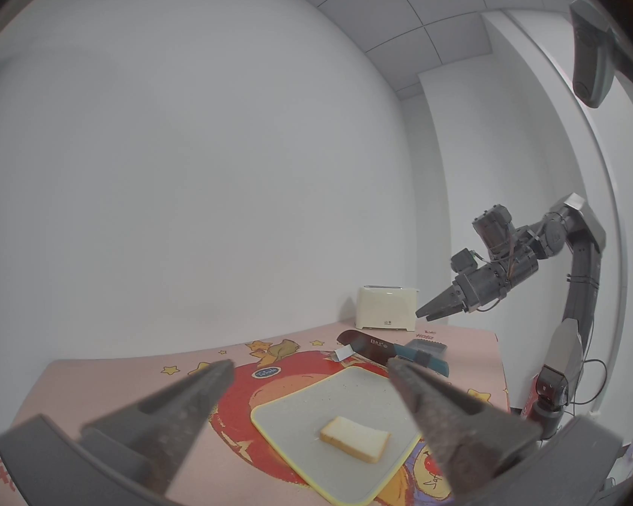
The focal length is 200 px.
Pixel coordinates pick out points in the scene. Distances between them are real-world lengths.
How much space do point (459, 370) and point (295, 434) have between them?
36.3 cm

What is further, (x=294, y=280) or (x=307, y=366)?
(x=294, y=280)

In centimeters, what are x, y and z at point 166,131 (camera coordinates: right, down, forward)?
(-36.4, -31.2, 36.2)

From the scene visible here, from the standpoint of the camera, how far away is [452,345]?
457 mm

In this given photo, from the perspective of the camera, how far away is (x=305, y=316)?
662 millimetres

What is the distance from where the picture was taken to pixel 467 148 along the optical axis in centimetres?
126.5

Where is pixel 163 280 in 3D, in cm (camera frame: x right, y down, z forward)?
(-34.3, 5.8, 36.0)

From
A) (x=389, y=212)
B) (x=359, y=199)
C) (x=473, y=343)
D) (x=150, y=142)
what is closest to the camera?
(x=150, y=142)

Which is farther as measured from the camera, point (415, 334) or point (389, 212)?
point (389, 212)

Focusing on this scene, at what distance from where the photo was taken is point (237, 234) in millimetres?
502

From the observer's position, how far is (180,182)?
1.300 ft

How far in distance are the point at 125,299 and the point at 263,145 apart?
570mm

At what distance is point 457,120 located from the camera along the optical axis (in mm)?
1302

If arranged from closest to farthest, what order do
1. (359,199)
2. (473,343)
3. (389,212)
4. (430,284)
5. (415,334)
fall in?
(473,343)
(415,334)
(359,199)
(389,212)
(430,284)

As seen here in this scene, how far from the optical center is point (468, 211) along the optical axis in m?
1.27

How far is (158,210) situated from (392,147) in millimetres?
1483

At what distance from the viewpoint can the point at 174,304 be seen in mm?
373

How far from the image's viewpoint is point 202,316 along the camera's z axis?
41.9 centimetres

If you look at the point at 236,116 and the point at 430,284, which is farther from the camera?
the point at 430,284

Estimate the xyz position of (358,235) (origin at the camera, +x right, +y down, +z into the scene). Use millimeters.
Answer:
(195, -84, 907)

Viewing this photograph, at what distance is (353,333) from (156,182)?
589 mm

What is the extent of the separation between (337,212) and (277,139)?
36.7 centimetres

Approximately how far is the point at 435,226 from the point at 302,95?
136.5cm
